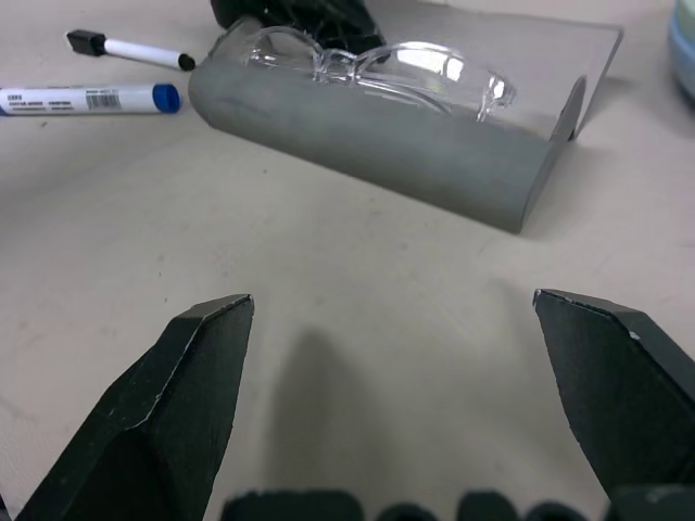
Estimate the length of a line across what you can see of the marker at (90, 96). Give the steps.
True size ≈ 1.2 cm
Edge pixels: (90, 87), (90, 113)
Size in pixels = 113 - 87 = 26 px
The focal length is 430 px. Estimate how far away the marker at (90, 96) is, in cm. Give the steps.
Depth = focal length · true size / size in pixels = 430 · 1.2 / 26 = 19.8 cm
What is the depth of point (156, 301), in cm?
13.5
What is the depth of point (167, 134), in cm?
20.0
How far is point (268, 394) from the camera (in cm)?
11.2
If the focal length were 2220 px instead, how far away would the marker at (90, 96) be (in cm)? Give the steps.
Depth = focal length · true size / size in pixels = 2220 · 1.2 / 26 = 102.5 cm
